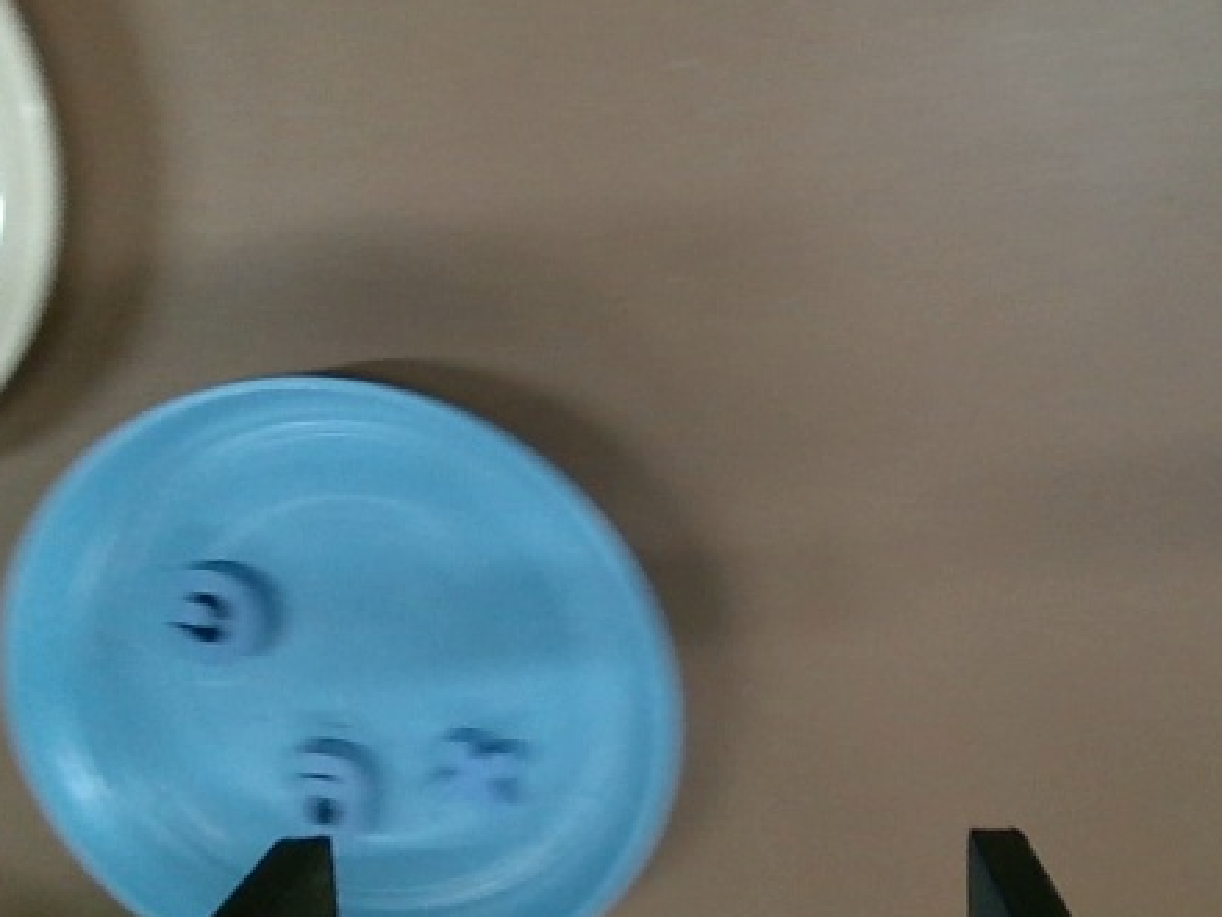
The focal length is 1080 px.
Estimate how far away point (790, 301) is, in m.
0.301
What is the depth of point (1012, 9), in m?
0.280
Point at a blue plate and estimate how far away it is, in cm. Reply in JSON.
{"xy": [442, 596], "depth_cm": 32.2}
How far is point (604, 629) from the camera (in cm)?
31.8
